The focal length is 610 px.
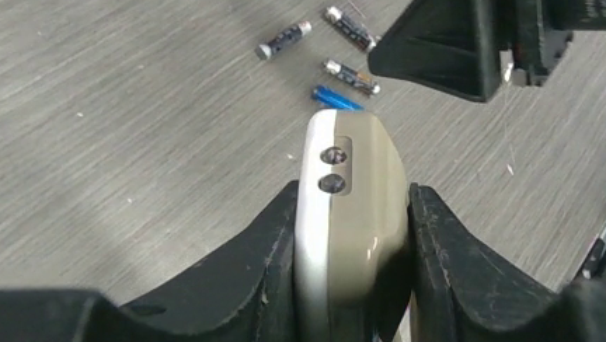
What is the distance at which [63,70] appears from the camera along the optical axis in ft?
1.108

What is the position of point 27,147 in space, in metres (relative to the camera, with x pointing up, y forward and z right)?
(0.012, 0.320, -0.138)

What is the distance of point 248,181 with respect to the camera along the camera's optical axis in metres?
0.366

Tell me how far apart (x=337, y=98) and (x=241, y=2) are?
0.292ft

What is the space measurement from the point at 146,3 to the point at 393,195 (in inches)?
11.60

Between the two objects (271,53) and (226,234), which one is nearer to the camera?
(226,234)

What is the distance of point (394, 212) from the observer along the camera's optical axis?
112mm

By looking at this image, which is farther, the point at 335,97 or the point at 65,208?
the point at 335,97

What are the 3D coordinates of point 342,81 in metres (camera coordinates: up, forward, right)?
(0.062, 0.414, 0.028)

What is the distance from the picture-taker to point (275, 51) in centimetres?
38.9

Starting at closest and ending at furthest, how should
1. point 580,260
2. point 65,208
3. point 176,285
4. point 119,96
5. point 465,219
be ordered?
point 176,285 < point 65,208 < point 119,96 < point 465,219 < point 580,260

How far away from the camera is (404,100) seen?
0.433 m

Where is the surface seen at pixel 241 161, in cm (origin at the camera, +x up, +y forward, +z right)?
(0.6, 36.8, -3.5)

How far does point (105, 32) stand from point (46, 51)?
0.033 m

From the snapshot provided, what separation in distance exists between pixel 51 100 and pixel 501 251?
1.021 ft

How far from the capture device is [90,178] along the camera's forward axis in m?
0.329

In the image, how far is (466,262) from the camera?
3.56 inches

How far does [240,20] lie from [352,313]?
315mm

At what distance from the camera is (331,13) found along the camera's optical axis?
1.366 ft

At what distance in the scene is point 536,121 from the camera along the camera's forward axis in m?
0.488

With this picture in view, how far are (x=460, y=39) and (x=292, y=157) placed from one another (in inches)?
5.44

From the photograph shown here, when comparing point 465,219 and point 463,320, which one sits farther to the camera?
point 465,219

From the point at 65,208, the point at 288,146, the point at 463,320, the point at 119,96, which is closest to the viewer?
the point at 463,320
